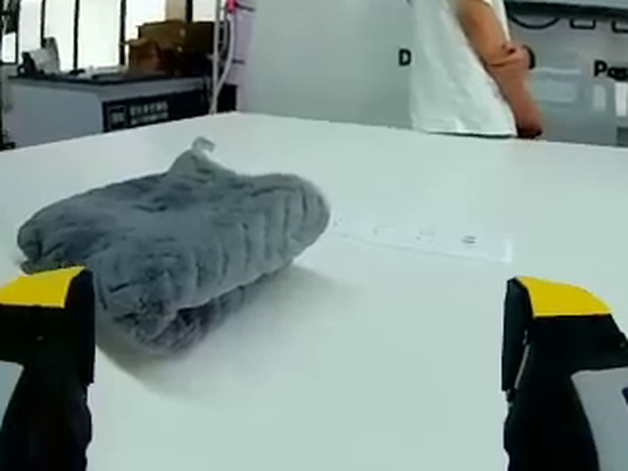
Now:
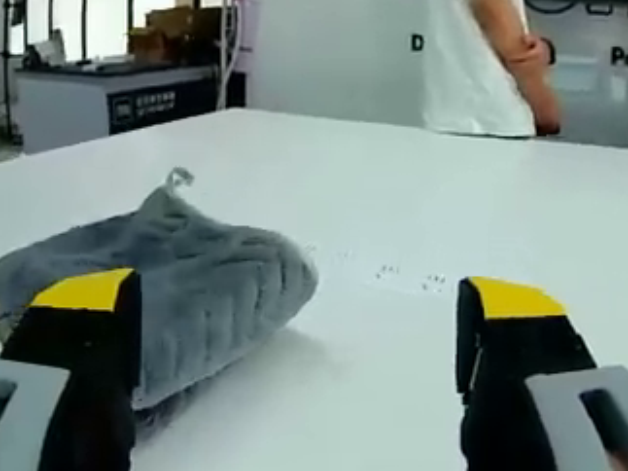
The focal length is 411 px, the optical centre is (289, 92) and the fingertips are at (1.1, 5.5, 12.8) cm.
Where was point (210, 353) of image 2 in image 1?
[250, 258]
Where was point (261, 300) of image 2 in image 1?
[287, 221]
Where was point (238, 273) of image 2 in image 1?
[267, 199]
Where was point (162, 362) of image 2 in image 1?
[211, 262]
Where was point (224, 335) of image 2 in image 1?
[259, 247]
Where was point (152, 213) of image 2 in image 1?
[183, 169]
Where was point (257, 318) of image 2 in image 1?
[285, 235]
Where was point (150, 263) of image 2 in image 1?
[186, 203]
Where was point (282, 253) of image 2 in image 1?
[302, 186]
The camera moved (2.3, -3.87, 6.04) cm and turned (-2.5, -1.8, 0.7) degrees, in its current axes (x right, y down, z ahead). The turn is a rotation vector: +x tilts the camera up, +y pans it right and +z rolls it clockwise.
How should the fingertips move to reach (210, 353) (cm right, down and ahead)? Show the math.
In image 1: (250, 258)
Lens distortion: too large to triangulate
Estimated depth ~ 16.7 cm
Right of the camera ~ -3.8 cm
Down from the camera ~ 12.6 cm
From the fingertips = (right, down, depth) - fingertips = (-3.8, 12.6, 16.7) - (1.1, 5.5, 12.8) = (-4.9, 7.1, 3.9) cm
Between the fingers? no
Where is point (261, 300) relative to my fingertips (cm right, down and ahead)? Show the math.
In image 1: (287, 221)
Lens distortion: too large to triangulate
Estimated depth ~ 19.6 cm
Right of the camera ~ -1.5 cm
Down from the camera ~ 10.9 cm
From the fingertips = (right, down, depth) - fingertips = (-1.5, 10.9, 19.6) - (1.1, 5.5, 12.8) = (-2.6, 5.4, 6.8) cm
Between the fingers? no
